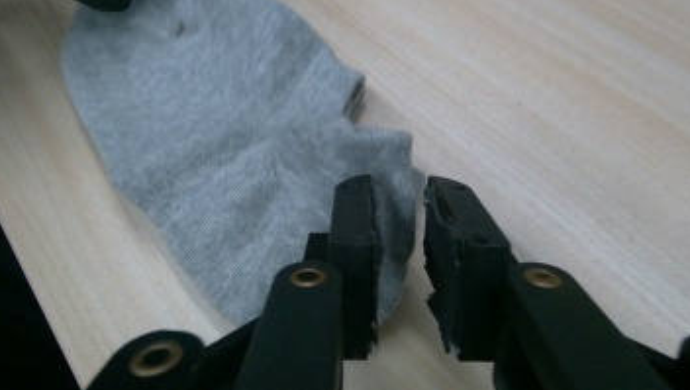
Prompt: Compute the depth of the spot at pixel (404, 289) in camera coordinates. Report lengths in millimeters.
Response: 112 mm.

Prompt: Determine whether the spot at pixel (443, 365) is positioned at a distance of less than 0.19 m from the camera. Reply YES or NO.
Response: YES.

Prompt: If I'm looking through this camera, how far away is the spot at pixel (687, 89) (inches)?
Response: 5.3 in.

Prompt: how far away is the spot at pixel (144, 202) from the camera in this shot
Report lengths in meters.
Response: 0.145 m.

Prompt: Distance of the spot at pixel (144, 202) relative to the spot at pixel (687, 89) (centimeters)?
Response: 18.4 cm.

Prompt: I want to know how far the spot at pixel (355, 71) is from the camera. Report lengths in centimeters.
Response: 14.9 cm.

